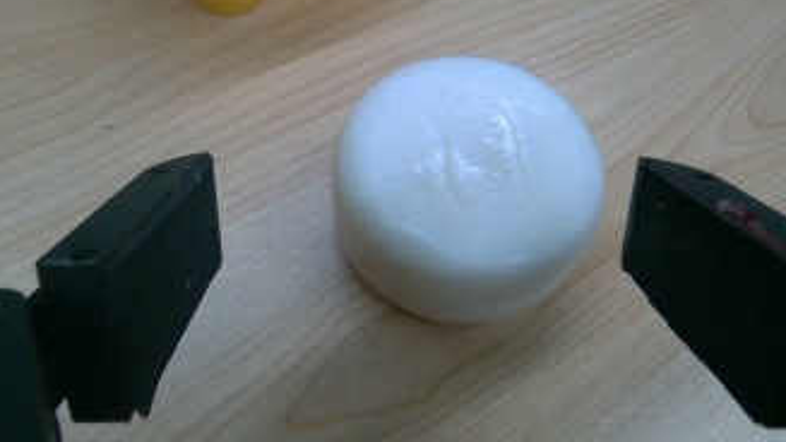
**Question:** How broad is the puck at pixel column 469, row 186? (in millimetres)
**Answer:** 63 mm

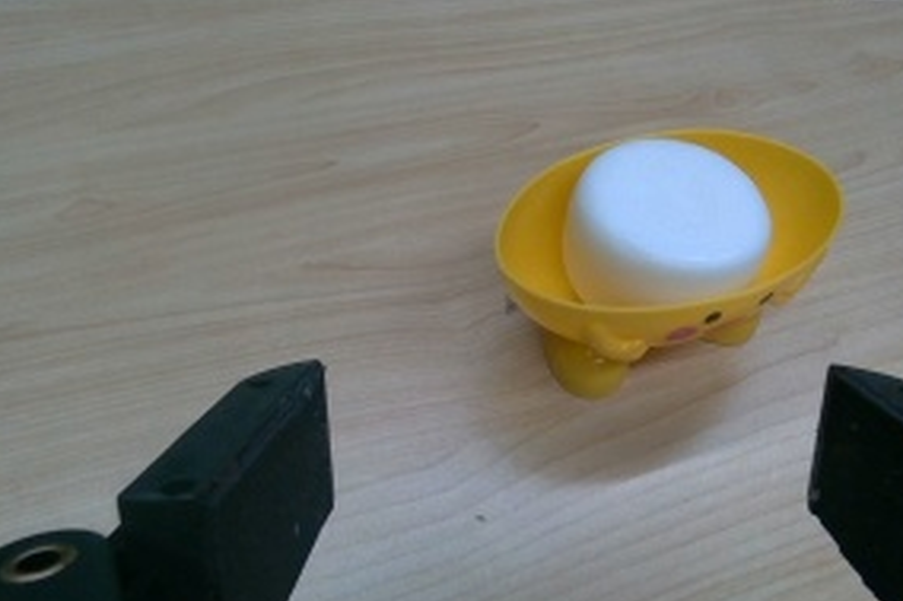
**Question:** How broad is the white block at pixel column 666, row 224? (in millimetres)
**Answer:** 64 mm

